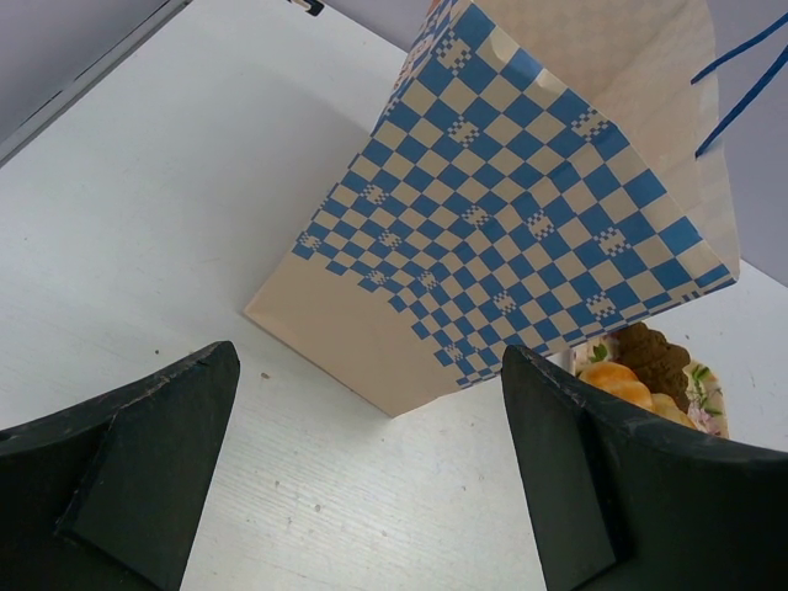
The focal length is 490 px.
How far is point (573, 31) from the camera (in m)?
0.37
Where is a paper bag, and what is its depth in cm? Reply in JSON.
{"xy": [530, 209], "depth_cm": 21.0}
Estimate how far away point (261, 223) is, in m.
0.44
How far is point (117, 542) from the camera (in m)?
0.09
